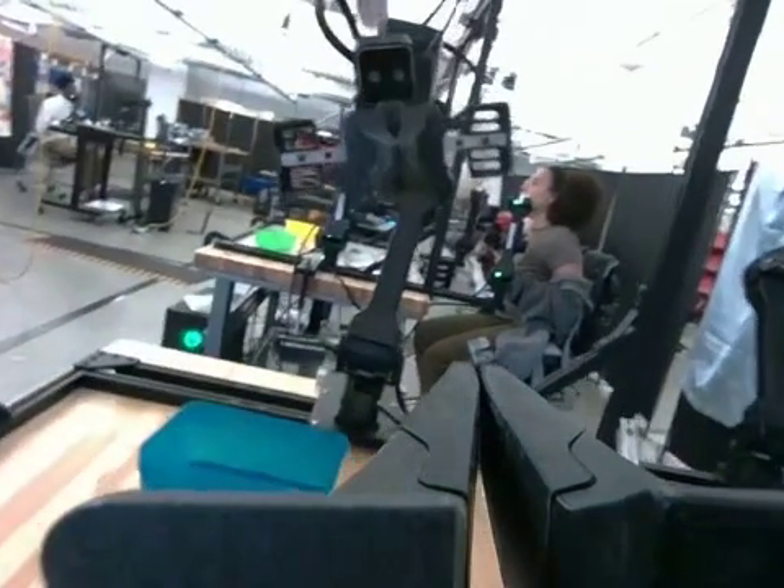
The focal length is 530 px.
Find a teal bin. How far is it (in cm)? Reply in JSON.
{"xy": [224, 448], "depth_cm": 59.0}
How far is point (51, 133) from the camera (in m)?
5.260
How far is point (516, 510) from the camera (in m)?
0.076
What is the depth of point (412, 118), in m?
0.390
